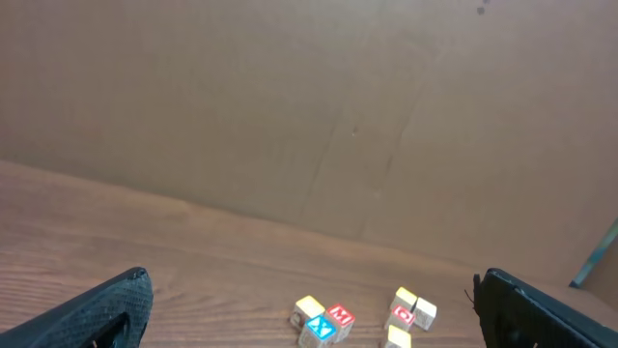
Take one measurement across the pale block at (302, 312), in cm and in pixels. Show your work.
Physical size: about 4.2 cm
Endpoints: (290, 321), (317, 301)
Size in the image = sqrt((317 - 290)^2 + (321 - 301)^2) = 34 px
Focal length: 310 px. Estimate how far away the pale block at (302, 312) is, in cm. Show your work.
Depth = focal length * physical size / size in the image = 310 * 4.2 / 34 = 38.3 cm
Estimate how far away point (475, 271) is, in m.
0.765
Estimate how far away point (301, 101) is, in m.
0.602
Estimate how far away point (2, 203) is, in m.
0.438
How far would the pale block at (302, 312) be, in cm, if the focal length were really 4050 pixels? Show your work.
Depth = focal length * physical size / size in the image = 4050 * 4.2 / 34 = 500.3 cm
